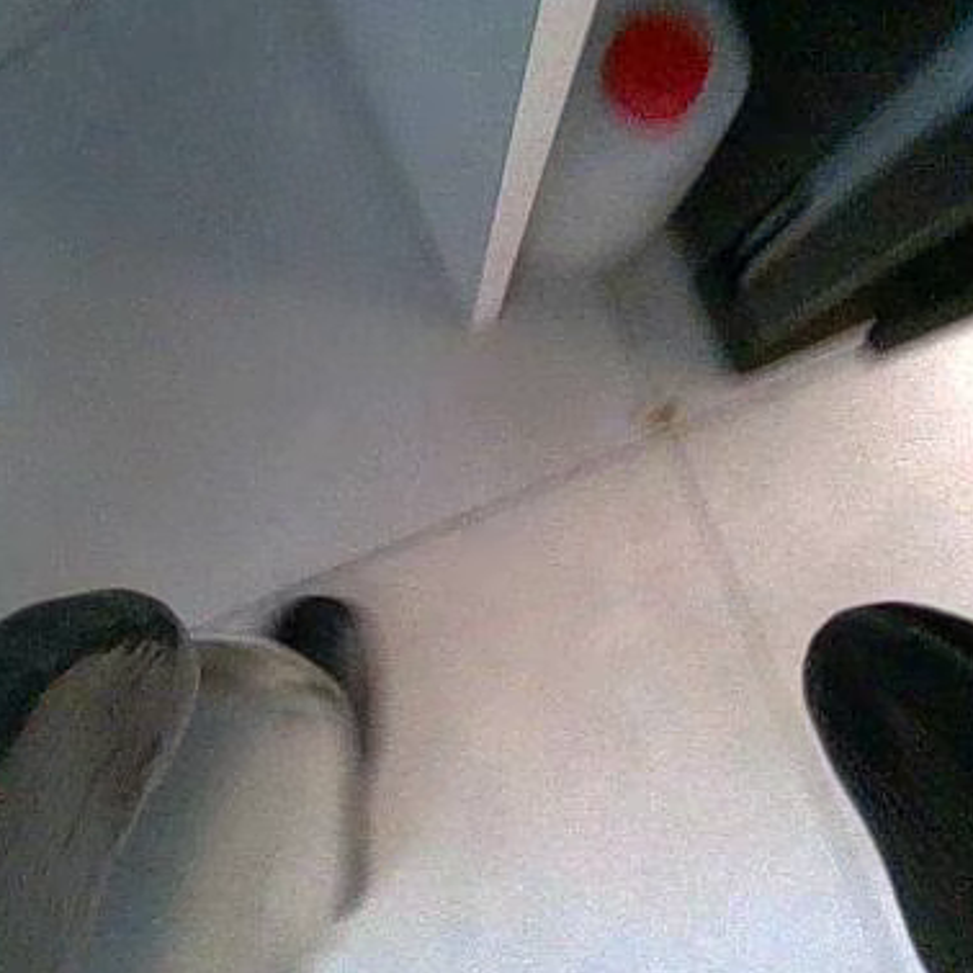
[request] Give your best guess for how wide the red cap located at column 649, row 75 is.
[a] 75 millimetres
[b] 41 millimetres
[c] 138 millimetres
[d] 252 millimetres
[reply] [b] 41 millimetres
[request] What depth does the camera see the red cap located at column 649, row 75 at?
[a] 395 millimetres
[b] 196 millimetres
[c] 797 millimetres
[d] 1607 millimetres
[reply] [a] 395 millimetres
